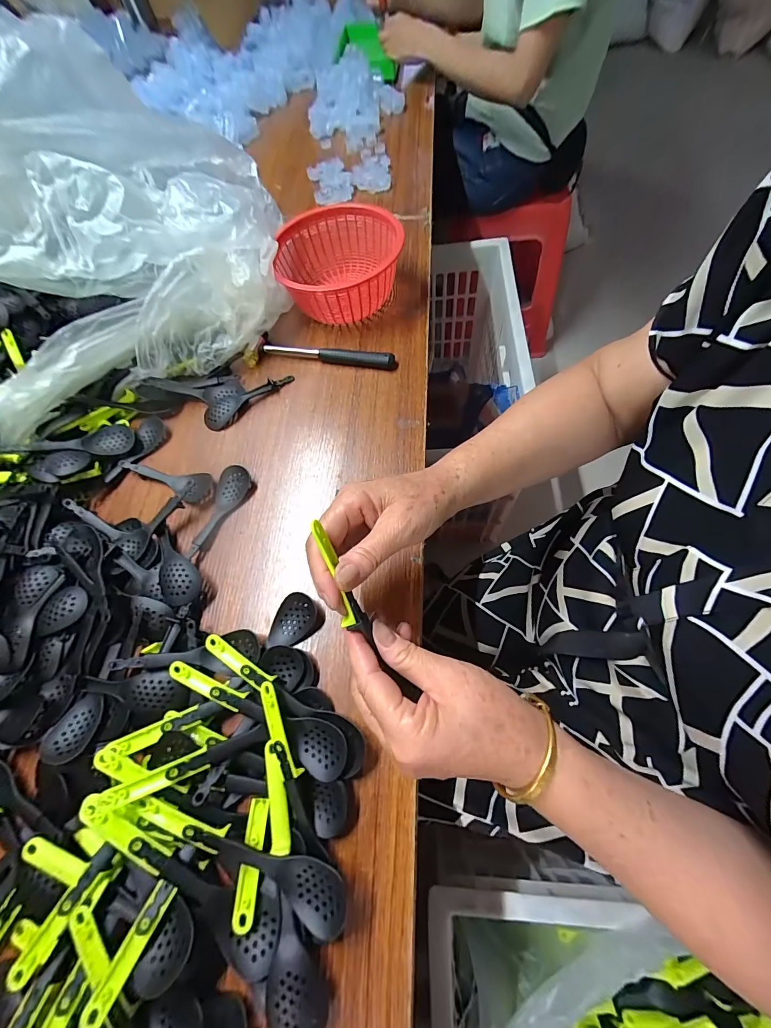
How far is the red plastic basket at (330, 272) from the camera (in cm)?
53.8
